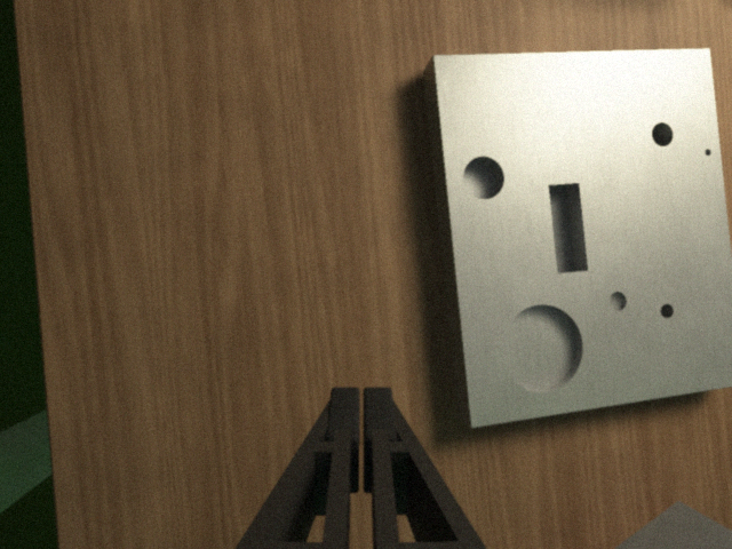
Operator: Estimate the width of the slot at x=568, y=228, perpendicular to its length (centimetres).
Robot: 2.0 centimetres
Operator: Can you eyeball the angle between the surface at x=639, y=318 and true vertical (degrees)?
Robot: 90°
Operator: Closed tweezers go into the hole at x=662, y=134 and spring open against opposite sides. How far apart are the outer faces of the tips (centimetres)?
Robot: 1.5 centimetres
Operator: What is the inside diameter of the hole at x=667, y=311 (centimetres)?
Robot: 0.9 centimetres
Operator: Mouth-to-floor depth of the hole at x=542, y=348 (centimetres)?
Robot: 0.7 centimetres
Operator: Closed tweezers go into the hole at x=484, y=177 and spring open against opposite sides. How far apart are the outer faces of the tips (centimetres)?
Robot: 2.5 centimetres
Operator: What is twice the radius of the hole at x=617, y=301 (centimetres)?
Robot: 1.2 centimetres
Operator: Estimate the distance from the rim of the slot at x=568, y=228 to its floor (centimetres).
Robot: 1.3 centimetres
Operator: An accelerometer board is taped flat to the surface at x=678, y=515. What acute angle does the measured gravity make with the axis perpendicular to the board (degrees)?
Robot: 90°
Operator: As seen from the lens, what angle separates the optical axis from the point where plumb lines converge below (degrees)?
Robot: 9°
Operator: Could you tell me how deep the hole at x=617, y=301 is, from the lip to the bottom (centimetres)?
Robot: 0.4 centimetres
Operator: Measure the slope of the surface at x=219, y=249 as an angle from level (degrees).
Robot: 0°
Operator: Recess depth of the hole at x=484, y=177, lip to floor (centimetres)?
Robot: 1.1 centimetres
